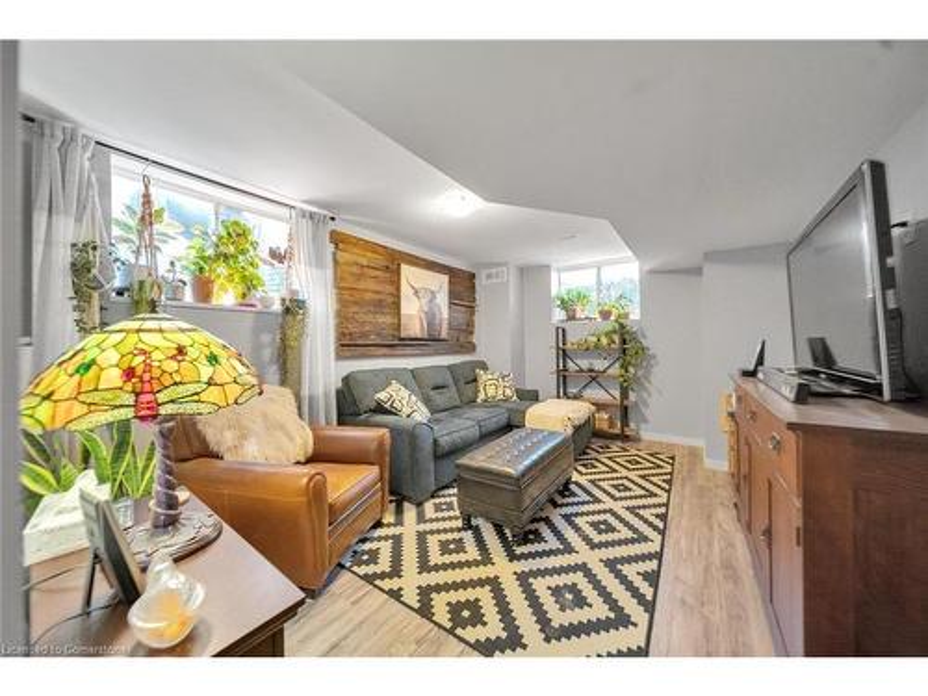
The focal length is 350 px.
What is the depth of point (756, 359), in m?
1.955
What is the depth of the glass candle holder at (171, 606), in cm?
57.2
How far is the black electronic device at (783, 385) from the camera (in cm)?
113.9
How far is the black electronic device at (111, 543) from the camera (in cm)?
63.5
